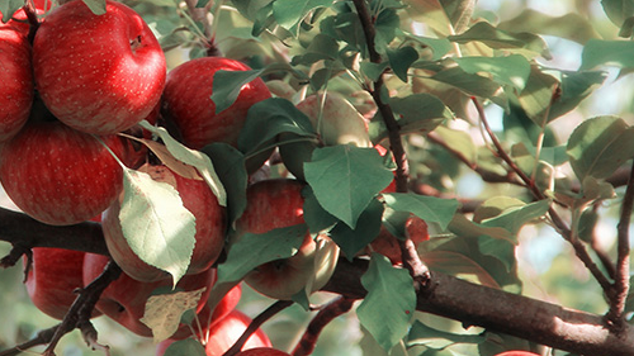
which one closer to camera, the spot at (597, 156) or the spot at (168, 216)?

The spot at (168, 216).

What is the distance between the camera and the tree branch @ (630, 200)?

Around 72.3 cm.

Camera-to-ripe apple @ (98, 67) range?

Around 68.0 cm.

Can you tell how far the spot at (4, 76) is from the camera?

Around 69.0 cm.

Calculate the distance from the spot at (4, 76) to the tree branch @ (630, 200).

Around 33.5 cm.

